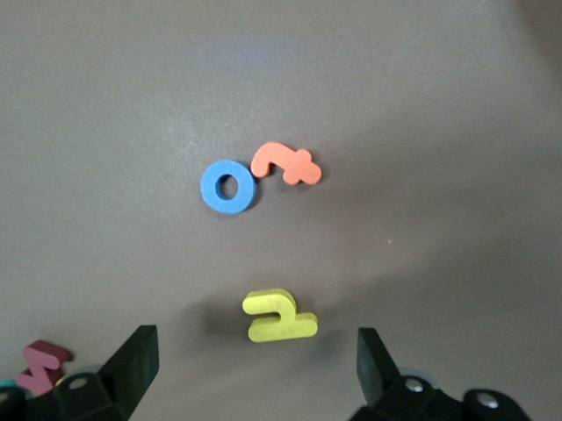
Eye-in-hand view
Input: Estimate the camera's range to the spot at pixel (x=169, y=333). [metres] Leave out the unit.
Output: 0.180
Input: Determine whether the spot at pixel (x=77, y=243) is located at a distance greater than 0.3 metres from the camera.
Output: No.
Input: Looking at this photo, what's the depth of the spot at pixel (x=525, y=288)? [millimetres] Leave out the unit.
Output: 155
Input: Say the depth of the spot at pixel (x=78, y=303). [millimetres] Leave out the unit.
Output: 183
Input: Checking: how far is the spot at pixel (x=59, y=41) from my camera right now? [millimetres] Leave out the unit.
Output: 164
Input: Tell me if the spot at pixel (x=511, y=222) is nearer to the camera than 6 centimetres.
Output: No.
